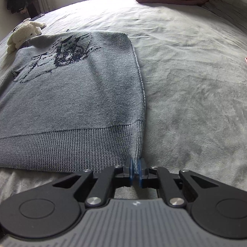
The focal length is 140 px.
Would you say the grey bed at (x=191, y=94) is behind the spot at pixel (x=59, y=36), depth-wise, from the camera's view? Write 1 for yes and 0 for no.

0

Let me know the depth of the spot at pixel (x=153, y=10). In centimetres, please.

48.7 cm

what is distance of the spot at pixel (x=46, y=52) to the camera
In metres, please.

0.355 m

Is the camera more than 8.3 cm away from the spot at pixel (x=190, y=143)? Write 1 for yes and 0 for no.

1

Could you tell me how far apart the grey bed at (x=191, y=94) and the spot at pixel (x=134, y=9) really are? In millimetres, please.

615 mm

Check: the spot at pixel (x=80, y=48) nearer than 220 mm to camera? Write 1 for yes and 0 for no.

0

